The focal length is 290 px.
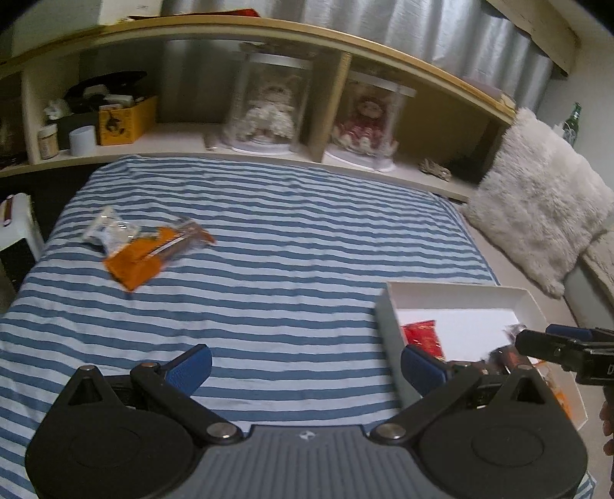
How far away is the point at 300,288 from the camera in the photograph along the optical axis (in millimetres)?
354

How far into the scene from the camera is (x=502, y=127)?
724mm

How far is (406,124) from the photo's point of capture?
0.762 m

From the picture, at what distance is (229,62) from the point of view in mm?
603

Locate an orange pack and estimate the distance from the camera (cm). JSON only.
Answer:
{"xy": [134, 265], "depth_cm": 27.8}

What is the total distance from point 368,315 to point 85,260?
0.367 m

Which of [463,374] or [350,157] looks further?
[350,157]

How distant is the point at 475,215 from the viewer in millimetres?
617

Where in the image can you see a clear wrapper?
[108,232]

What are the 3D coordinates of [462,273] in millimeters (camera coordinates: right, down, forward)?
(281, -14, 461)

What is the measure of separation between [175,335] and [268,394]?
0.110m

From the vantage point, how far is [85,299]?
250 mm

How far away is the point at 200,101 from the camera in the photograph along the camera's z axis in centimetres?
66.5

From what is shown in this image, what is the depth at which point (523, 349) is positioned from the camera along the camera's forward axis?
16.3 cm

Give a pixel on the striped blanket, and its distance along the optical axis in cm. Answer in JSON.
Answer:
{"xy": [269, 238], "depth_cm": 39.8}

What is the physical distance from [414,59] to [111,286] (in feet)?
2.103

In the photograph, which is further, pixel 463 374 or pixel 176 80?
pixel 176 80

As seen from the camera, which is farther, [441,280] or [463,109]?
[463,109]

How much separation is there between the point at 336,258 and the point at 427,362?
0.989ft

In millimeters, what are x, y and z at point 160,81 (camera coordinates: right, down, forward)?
(-411, -567, 595)
